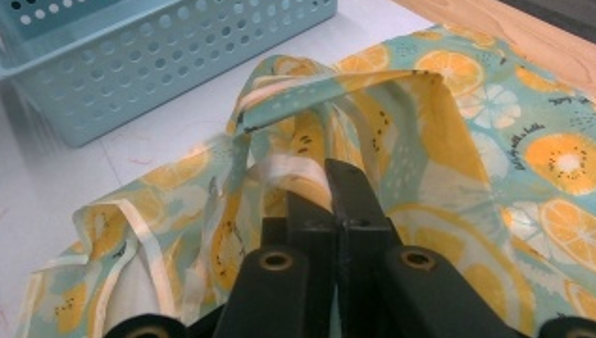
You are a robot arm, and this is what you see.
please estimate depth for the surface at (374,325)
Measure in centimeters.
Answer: The depth is 7.9 centimeters.
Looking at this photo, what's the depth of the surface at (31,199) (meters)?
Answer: 0.290 meters.
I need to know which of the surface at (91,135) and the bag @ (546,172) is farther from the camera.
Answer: Probably the surface at (91,135).
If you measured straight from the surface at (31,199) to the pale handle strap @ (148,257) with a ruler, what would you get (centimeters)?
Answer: About 12.6 centimeters, straight-line.
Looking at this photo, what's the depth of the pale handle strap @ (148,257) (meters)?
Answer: About 0.233 meters from the camera.
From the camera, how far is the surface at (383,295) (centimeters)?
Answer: 7.2 centimeters from the camera.
